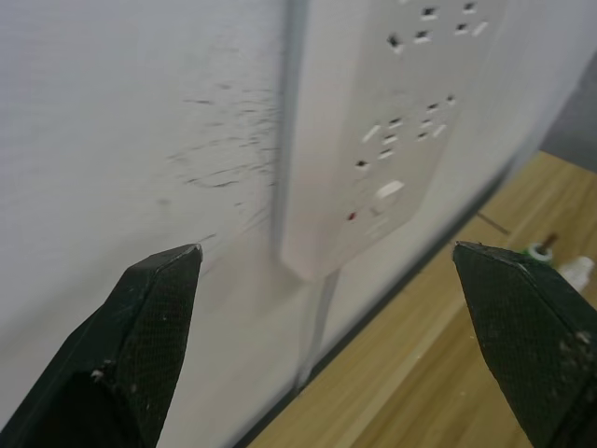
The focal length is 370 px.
the point at <311, 134> depth (from camera)	5 inches
front-most of the point at <451, 368>, the point at <131, 216>	the point at <131, 216>
the point at <391, 43> camera distance	4 inches
distance from camera to the point at <500, 370>	3 inches
